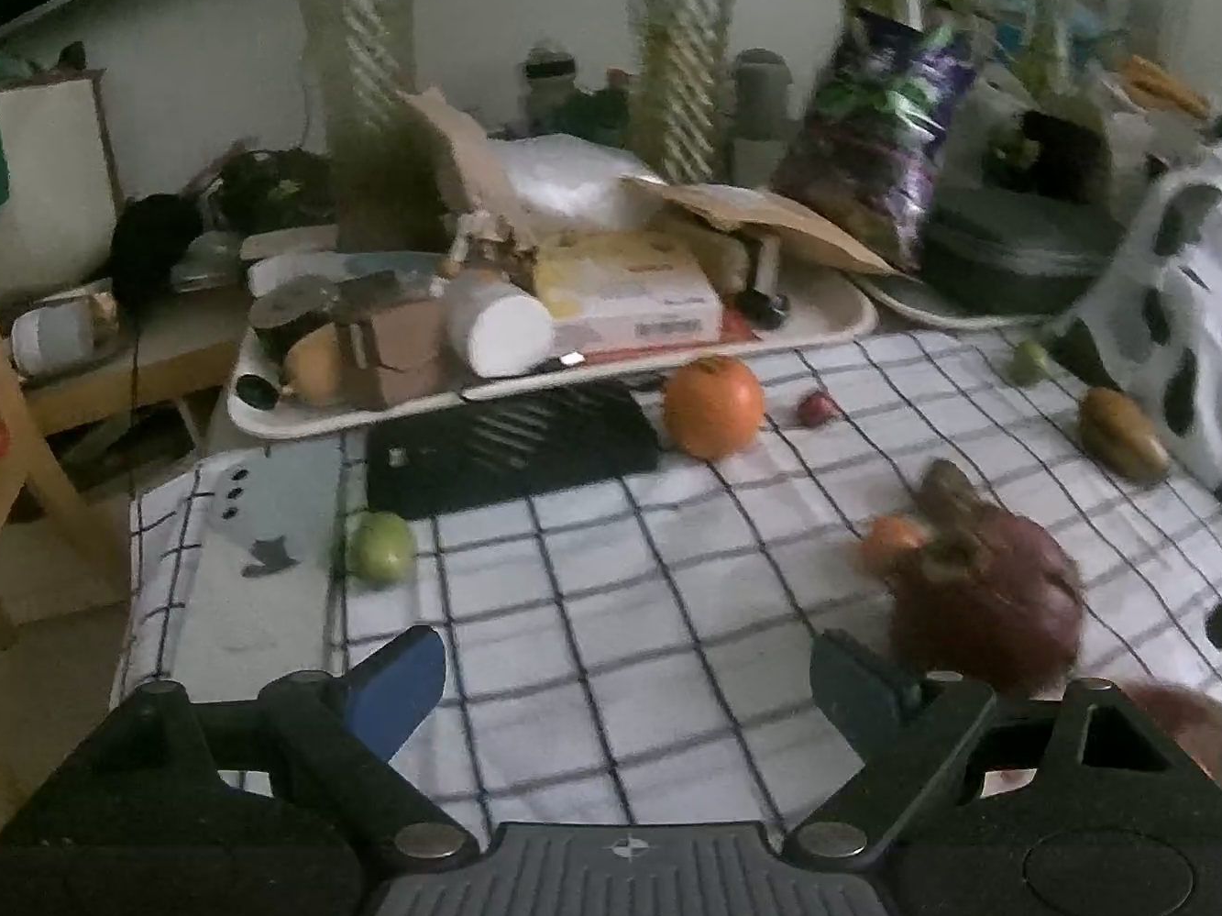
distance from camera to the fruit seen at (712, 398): 32 cm
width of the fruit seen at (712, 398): 5 cm
